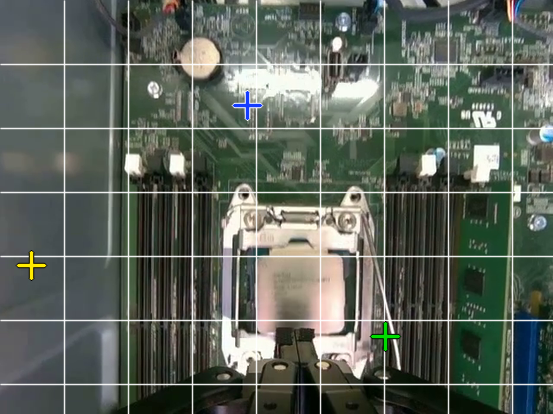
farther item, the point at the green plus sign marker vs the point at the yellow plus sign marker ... the point at the green plus sign marker
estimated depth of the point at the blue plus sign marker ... 17 centimeters
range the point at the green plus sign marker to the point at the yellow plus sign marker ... 16 centimeters
